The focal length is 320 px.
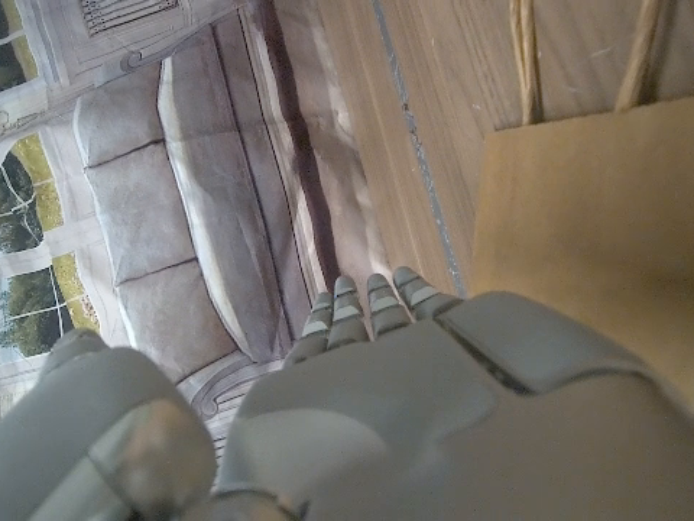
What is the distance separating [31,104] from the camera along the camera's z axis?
0.569m

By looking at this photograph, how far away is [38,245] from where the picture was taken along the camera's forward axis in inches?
21.75

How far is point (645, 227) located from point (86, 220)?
25.70 inches

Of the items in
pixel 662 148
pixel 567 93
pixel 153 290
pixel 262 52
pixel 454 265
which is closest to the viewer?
pixel 662 148

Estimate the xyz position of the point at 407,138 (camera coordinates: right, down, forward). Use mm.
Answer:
(58, -112, 335)

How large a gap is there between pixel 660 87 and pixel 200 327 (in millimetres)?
540

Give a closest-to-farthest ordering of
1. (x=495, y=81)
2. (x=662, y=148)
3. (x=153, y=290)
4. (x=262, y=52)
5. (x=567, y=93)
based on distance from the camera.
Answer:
(x=662, y=148) → (x=567, y=93) → (x=495, y=81) → (x=153, y=290) → (x=262, y=52)

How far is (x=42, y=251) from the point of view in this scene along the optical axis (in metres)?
0.554

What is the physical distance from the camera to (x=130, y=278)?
19.38 inches

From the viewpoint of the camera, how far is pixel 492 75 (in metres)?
0.188

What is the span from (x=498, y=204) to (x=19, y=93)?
2.835 ft

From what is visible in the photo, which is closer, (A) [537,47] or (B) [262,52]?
(A) [537,47]

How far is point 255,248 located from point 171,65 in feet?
1.034

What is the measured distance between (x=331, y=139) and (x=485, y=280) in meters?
0.437

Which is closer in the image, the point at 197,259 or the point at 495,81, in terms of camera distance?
the point at 495,81

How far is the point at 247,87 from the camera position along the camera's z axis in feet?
1.776

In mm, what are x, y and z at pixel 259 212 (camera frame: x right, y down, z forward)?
(-149, -75, 532)

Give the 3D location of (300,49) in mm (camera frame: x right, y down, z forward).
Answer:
(-86, -342, 574)

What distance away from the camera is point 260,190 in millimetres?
534

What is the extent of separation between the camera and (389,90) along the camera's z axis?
34.8cm

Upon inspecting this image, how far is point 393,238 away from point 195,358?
0.365m

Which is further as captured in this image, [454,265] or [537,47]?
[454,265]

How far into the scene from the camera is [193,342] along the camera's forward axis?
1.654 ft
